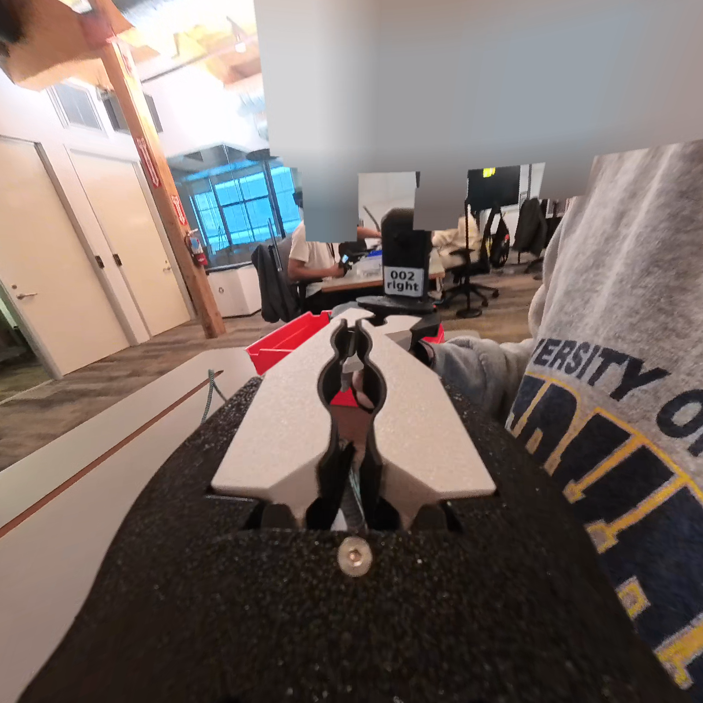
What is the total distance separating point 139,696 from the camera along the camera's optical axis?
37 mm

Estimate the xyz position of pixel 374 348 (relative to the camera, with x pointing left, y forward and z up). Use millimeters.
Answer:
(-8, 109, 1)

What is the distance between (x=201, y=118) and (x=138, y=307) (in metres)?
2.77

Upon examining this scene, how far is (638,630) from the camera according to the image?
10.8 centimetres

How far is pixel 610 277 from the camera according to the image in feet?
0.57

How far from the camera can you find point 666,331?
0.14 meters

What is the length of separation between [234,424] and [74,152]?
531.1 cm

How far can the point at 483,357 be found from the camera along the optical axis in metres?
0.31

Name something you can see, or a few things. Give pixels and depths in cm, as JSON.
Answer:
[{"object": "red bin", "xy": [289, 338], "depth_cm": 59.3}, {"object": "grey table", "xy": [95, 520], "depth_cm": 33.8}, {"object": "fire extinguisher", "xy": [195, 249], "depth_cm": 336.5}, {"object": "seated person", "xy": [310, 258], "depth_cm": 216.0}, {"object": "wooden post", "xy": [159, 197], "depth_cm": 317.4}]

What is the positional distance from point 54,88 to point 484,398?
5513mm

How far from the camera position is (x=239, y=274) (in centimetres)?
440.3

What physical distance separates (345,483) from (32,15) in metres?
4.96

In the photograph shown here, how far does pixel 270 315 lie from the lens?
2273mm

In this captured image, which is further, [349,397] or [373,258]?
[373,258]

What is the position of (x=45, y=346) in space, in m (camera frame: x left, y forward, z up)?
(3.281, 3.164, 0.057)

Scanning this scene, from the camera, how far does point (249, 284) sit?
4652mm

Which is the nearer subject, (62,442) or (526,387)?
(526,387)

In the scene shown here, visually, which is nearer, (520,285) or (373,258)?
(373,258)
